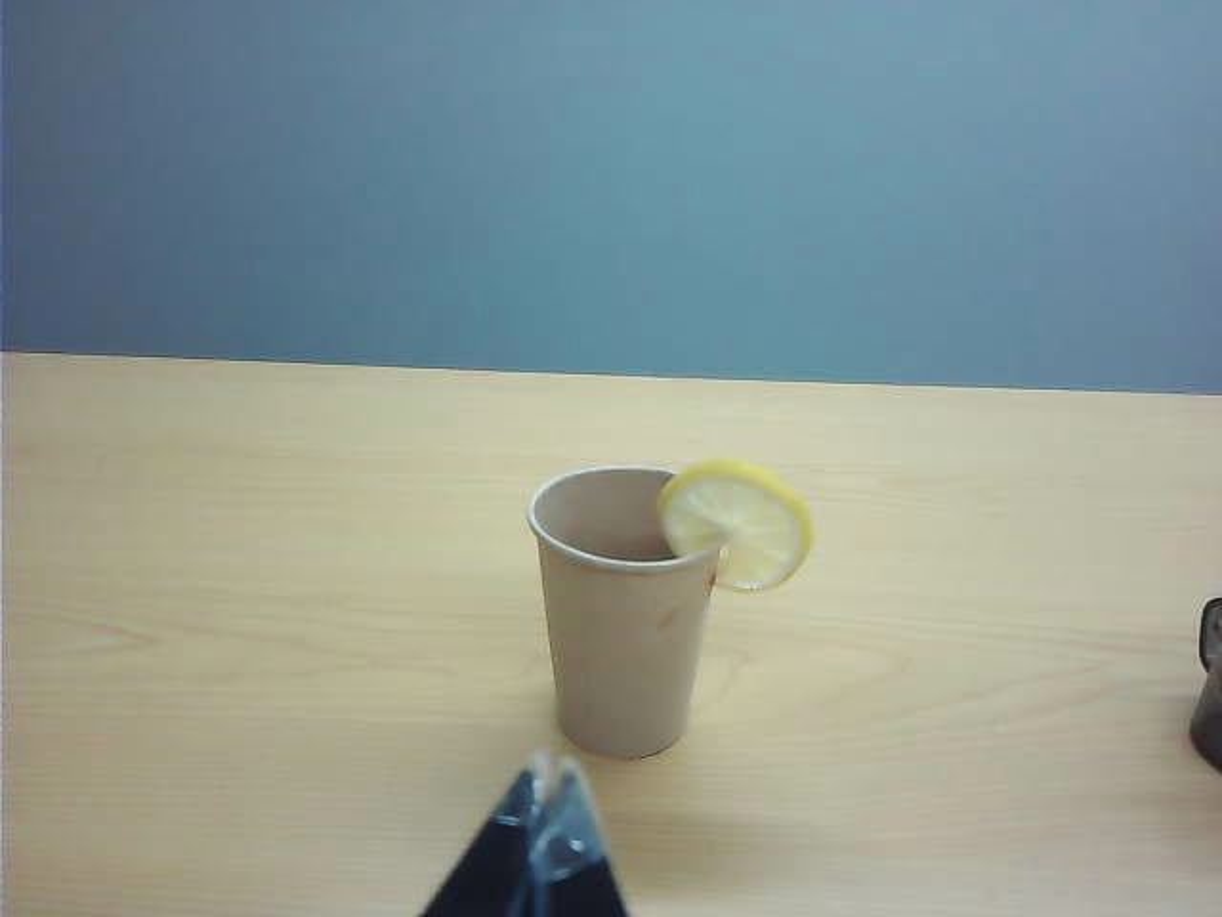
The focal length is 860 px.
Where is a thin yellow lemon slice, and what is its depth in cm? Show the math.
Position in the image: (736, 524)
Edge pixels: (670, 479), (801, 565)
Apparent span = √((801 − 670)² + (565 − 479)²) = 157 px
Actual span ≈ 5.3 cm
Depth = focal length × actual span / apparent span = 860 × 5.3 / 157 = 29.0 cm
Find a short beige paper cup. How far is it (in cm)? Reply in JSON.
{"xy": [627, 621], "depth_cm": 29.1}
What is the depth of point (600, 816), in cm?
30.3
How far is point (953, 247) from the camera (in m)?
0.68
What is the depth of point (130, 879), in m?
0.28
